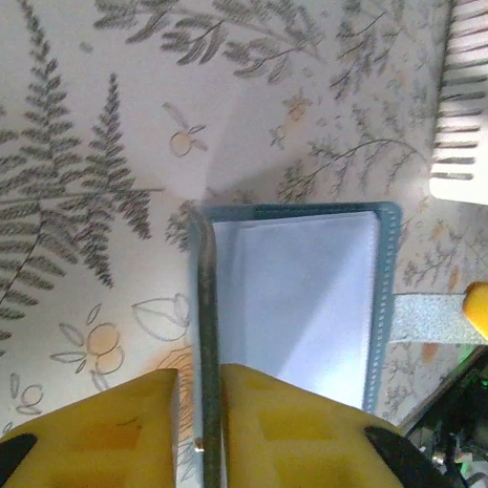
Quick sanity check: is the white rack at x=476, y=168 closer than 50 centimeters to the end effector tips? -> yes
